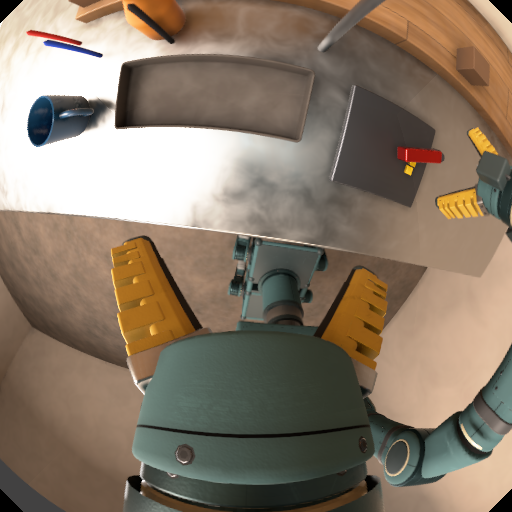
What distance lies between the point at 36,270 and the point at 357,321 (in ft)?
10.311

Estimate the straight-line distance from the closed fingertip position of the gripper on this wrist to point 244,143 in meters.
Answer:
0.263

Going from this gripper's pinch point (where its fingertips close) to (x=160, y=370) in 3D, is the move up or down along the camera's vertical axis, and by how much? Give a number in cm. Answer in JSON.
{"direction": "down", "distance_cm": 1.9}

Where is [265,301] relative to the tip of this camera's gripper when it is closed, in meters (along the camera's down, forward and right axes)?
(0.171, 0.695, 0.039)

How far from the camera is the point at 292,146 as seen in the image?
0.990ft

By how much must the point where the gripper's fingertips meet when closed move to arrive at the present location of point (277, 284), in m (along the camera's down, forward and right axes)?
(0.106, 0.721, 0.089)

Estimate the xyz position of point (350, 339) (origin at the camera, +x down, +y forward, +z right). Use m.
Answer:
(0.031, 0.067, 0.035)

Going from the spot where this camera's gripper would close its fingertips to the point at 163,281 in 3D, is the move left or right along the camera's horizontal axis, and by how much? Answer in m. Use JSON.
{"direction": "left", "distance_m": 0.035}

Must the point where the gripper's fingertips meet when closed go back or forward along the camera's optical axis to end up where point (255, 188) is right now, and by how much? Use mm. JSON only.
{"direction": "forward", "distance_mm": 225}

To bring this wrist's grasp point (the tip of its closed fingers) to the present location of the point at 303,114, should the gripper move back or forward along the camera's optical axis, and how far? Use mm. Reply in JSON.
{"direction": "forward", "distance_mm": 130}

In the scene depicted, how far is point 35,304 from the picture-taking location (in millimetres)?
1950

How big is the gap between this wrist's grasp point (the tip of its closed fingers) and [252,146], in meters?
0.261

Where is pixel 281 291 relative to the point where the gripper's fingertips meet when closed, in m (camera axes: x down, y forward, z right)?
(0.129, 0.683, 0.101)

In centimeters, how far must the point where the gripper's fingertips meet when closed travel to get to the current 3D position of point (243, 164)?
25.7

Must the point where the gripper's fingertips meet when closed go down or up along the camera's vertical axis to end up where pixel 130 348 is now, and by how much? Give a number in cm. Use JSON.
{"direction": "down", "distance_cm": 1.7}

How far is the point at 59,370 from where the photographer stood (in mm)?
2125

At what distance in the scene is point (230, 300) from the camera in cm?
170.2

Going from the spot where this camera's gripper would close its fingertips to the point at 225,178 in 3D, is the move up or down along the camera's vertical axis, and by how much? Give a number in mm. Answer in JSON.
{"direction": "up", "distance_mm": 140}

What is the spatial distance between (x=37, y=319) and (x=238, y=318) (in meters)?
3.998

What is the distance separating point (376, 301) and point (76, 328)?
3581 mm
